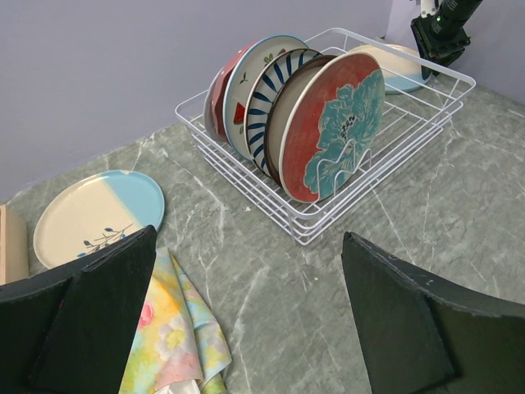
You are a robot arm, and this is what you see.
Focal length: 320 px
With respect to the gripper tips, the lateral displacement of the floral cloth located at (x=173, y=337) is 9.4 centimeters to the left.
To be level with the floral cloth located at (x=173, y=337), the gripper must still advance 2.7 centimeters.
